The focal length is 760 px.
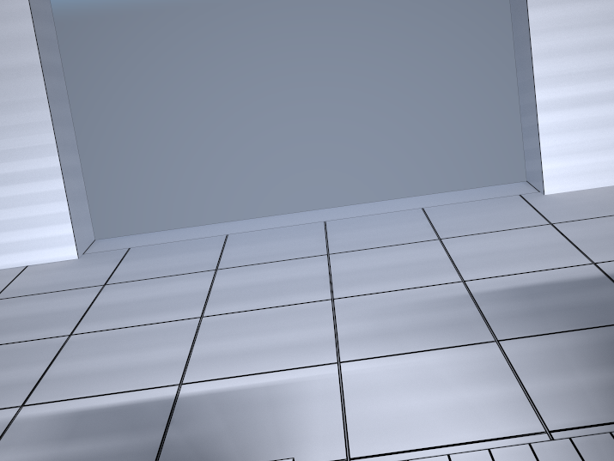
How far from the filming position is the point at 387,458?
7.77ft

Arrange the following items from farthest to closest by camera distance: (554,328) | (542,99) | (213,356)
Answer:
(542,99), (213,356), (554,328)

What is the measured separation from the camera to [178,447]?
8.50 ft

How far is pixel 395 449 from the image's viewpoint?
241 centimetres

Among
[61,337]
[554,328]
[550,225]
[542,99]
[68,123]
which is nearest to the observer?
[554,328]

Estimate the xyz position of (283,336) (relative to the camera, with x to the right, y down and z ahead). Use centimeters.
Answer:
(-9, 43, 325)

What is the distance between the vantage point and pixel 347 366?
293 centimetres

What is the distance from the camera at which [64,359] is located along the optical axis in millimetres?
3351

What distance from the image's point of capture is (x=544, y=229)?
401cm

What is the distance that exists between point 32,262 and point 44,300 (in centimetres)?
69

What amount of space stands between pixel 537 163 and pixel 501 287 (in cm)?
147

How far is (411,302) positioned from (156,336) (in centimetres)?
112

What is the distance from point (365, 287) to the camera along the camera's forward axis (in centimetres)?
362

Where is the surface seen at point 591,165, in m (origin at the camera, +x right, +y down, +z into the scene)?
(1.71, -0.39, 4.52)

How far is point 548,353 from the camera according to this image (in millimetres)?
2808

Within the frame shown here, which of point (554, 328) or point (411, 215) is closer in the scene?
point (554, 328)

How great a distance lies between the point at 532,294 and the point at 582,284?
9.0 inches

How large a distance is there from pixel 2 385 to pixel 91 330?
50cm

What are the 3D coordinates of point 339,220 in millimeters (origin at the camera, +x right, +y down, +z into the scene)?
(200, -66, 4667)

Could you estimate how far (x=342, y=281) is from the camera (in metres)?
3.73

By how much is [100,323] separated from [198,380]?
0.88m

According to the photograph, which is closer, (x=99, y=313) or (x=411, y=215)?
(x=99, y=313)

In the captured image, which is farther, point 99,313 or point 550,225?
point 550,225
